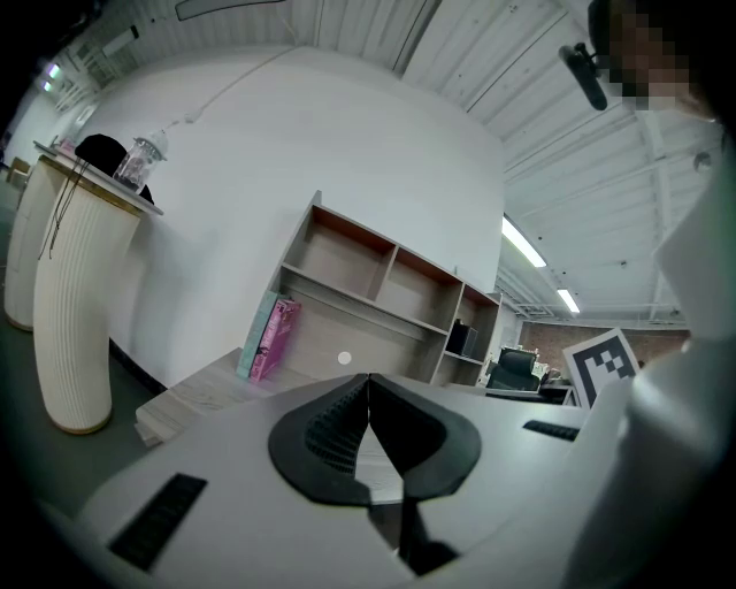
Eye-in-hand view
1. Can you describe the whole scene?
A black two-fingered gripper is in the foreground, in front of a wooden shelf unit with mostly empty compartments and a pink and a teal item standing at its left. To the left are white ribbed column-like stands, with a black object and a clear container on top of one. On the right are a dark office chair, a black-and-white patterned marker board and ceiling lights.
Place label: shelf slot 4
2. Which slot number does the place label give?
Slot 4
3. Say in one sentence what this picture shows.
A wide-angle view past a black gripper shows a mostly empty shelf unit against a white wall, with a pink and a teal book-like item standing in it.
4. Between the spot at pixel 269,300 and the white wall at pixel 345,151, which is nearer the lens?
the spot at pixel 269,300
